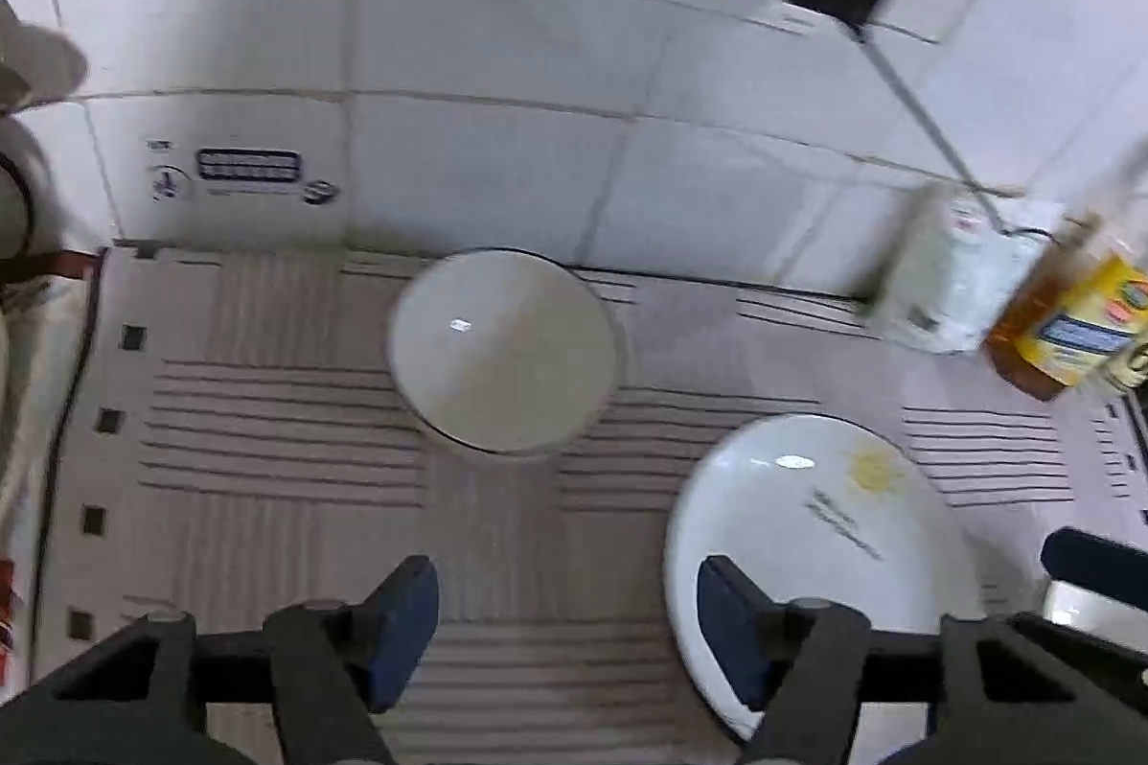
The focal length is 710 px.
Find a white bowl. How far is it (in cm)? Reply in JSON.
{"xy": [501, 346], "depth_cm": 39.0}
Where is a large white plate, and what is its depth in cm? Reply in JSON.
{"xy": [815, 506], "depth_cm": 39.2}
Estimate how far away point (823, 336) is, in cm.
48.7
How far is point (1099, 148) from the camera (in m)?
0.37
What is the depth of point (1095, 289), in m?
0.41
